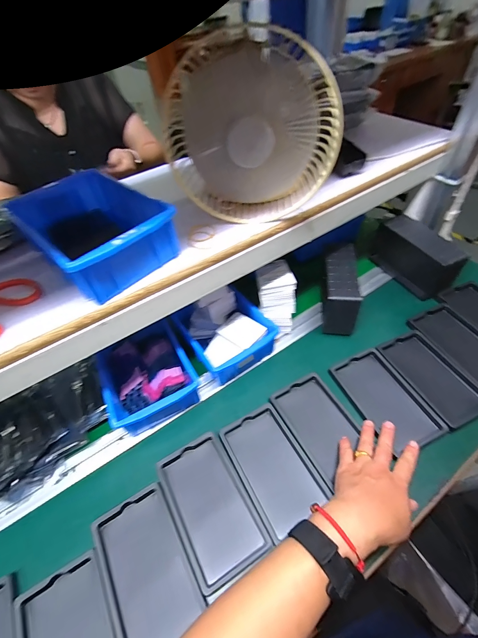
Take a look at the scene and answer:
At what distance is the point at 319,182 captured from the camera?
1.234ft

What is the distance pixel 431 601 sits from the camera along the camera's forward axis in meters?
0.656

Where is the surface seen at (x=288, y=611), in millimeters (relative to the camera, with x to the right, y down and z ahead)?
(42, 246, 251)

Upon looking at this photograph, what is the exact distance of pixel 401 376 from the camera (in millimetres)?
480

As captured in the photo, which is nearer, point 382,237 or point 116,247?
point 116,247

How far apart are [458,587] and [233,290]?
0.786 metres

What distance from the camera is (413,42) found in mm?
1915

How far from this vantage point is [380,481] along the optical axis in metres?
0.342

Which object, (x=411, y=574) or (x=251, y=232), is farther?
(x=411, y=574)

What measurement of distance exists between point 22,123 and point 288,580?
102.8cm

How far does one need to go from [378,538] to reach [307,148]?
0.440 meters

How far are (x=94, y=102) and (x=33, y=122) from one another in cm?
16.0

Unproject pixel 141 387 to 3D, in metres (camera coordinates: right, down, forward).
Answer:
(-0.158, 0.110, 0.481)

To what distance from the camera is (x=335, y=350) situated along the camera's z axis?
1.874ft

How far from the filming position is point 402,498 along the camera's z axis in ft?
1.102

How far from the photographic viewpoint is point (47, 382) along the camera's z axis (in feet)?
1.650

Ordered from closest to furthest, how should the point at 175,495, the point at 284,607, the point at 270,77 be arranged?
the point at 284,607
the point at 270,77
the point at 175,495

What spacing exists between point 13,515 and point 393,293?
75.5 centimetres

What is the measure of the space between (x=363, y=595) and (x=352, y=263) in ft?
1.662

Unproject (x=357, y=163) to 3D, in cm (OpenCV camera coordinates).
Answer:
(18.4, -24.1, 46.2)

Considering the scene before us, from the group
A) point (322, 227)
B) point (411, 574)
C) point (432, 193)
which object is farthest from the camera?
point (411, 574)

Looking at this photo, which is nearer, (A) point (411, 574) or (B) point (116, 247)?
(B) point (116, 247)

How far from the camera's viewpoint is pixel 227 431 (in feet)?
1.459
